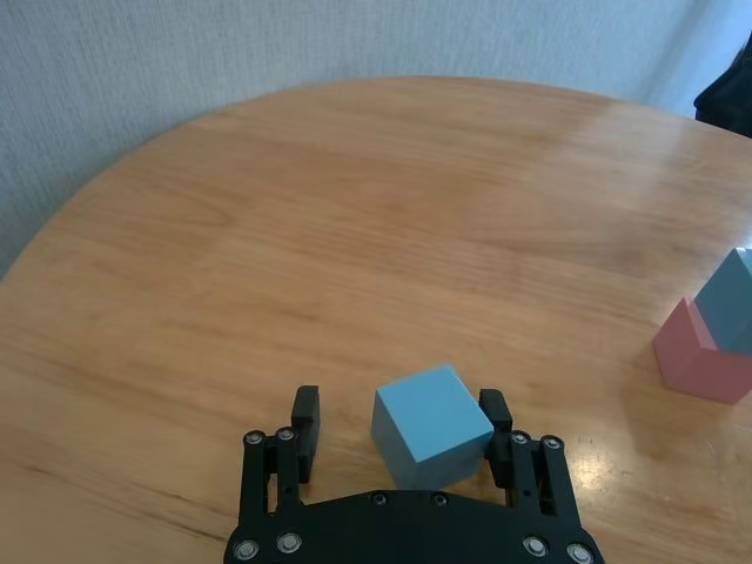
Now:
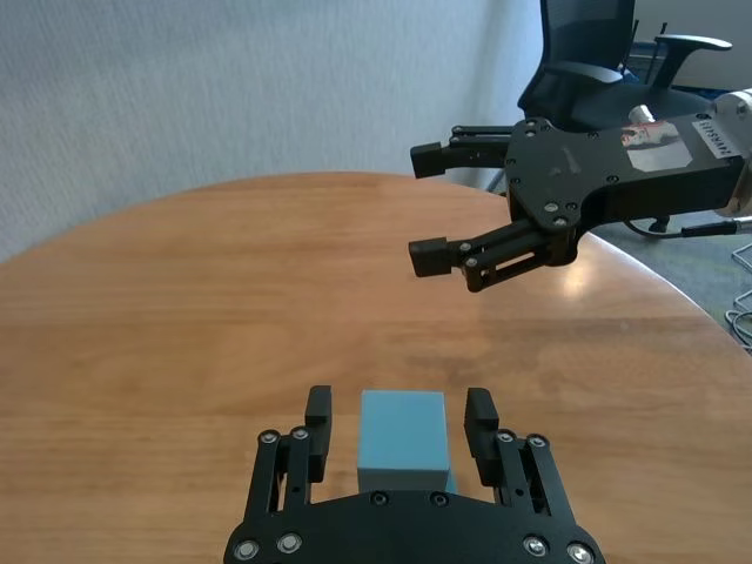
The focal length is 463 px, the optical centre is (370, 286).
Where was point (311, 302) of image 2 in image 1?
[561, 182]
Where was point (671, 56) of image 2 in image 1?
out of view
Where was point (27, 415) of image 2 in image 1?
[308, 206]
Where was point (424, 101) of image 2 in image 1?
[609, 69]
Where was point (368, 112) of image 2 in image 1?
[560, 61]
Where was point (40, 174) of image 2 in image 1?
[308, 23]
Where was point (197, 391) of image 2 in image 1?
[462, 223]
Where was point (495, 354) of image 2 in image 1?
out of view
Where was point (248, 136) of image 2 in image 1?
[462, 48]
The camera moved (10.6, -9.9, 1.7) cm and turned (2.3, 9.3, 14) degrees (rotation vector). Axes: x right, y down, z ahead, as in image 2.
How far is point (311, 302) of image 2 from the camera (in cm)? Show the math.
In image 1: (561, 182)
Lens distortion: small
Without the rotation = (561, 182) rotated by (-2.3, -9.3, -14) degrees = (451, 174)
Parallax in x = 451 - 311 = 140 px
Pixels from centre = 451 - 370 = 81 px
Depth = (focal length * move right - pixels from centre * move ahead) / parallax = (463 * 10.6 - 81 * 1.7) / 140 = (4907.8 - 137.7) / 140 = 4770.1 / 140 = 34.1 cm
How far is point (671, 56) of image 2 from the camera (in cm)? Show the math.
In image 1: out of view, so can't triangulate
Depth by eye ≈ 156.4 cm
